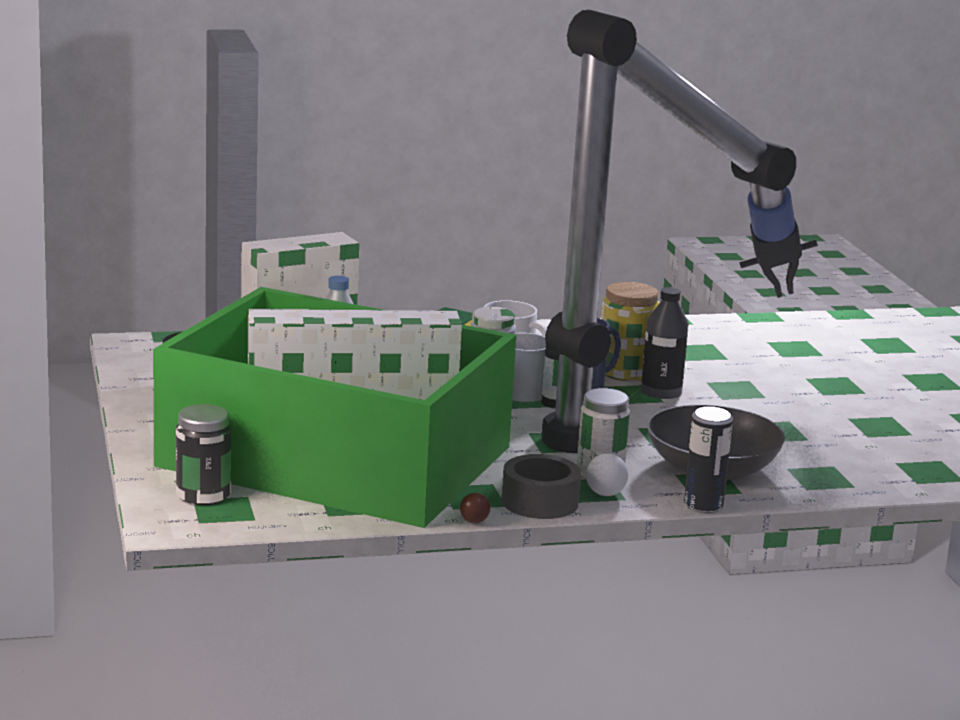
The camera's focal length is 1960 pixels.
1. how far away is the can @ 708,460 from the bowl @ 745,443
0.23 m.
2. Is point 824,378 nearer the camera than the can @ 708,460 is? (Y/N)
N.
3. Is point 386,257 more remote from the camera than the bowl @ 745,443? (Y/N)
Y.
4. Could you check which is nearer to the camera, the jar @ 603,426 or point 147,103?
The jar @ 603,426.
